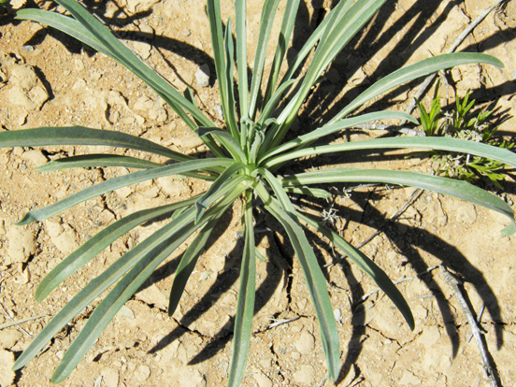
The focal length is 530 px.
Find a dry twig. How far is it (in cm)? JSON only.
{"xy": [394, 216], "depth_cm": 32.9}
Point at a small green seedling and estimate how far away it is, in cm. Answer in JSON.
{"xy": [468, 131], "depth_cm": 32.1}
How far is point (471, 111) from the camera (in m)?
0.341
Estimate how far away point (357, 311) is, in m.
0.323
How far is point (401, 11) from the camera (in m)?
0.353
